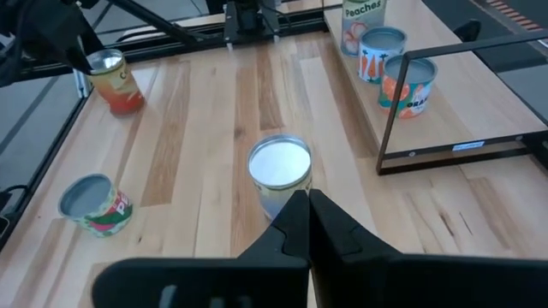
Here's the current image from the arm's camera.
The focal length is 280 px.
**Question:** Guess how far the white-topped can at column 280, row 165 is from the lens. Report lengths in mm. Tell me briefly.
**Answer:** Close to 289 millimetres.

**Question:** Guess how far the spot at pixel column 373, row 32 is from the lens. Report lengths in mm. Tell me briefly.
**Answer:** Close to 410 millimetres.

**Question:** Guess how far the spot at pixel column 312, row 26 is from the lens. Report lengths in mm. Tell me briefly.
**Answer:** Close to 630 millimetres.

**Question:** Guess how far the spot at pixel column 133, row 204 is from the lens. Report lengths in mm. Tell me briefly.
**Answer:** Close to 395 millimetres.

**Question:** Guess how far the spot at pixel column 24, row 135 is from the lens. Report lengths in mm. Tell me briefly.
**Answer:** Close to 524 millimetres.

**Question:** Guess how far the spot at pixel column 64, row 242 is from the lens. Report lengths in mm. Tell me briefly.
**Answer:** Close to 370 millimetres.

